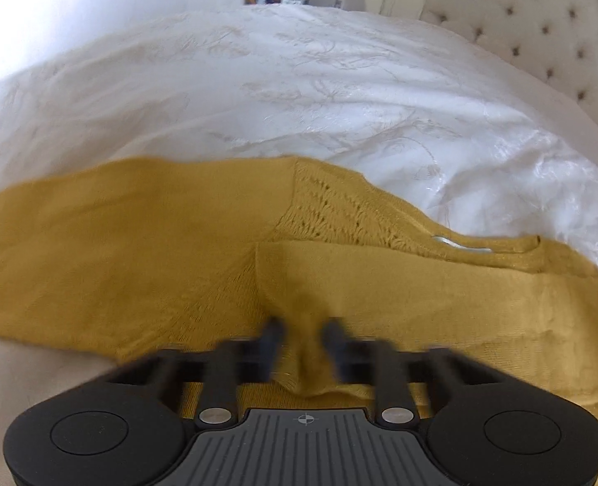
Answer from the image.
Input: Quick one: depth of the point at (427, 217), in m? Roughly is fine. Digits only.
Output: 0.21
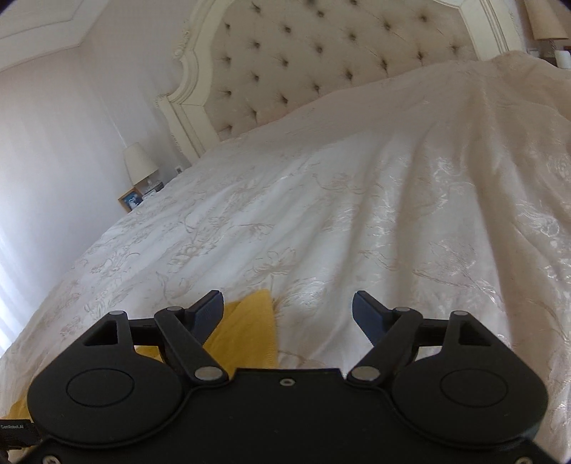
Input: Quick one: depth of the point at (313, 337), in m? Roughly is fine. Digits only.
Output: 0.20
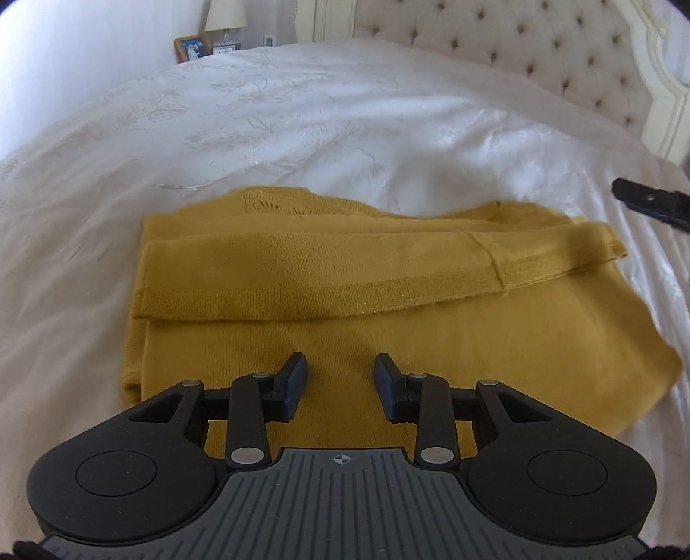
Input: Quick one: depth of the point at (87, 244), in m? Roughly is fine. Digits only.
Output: 0.18
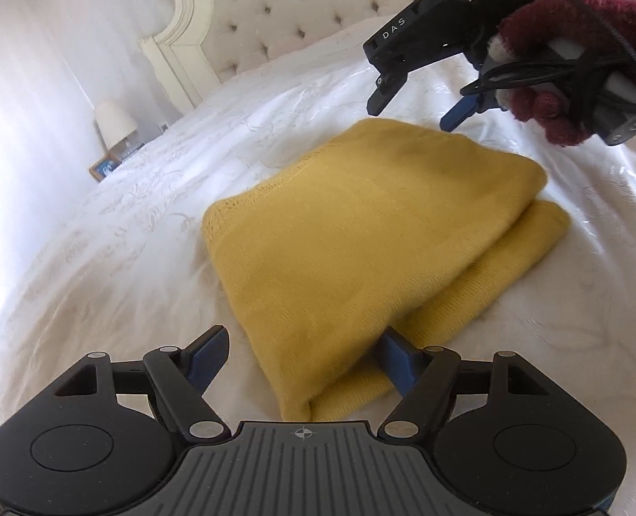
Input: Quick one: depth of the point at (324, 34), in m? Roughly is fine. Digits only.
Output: 1.02
